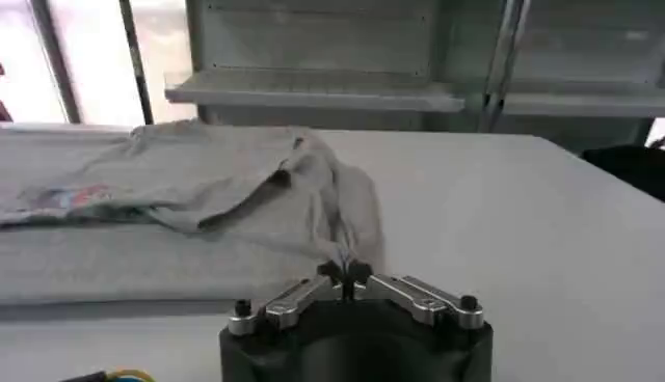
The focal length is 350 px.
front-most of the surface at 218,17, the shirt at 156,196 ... the shirt at 156,196
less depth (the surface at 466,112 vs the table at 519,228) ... the table at 519,228
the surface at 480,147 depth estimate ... 19.7in
